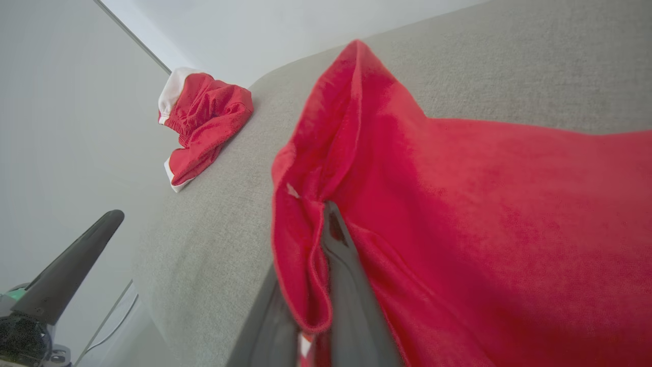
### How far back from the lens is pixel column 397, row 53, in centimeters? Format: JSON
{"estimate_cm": 26.9}

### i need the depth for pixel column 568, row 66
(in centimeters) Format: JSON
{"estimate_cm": 14.2}

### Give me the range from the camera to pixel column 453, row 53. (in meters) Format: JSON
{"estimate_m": 0.213}

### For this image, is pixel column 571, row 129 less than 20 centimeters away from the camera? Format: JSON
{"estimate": true}

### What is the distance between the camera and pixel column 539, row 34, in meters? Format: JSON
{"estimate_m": 0.171}

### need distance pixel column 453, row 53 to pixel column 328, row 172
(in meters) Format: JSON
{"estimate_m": 0.178}

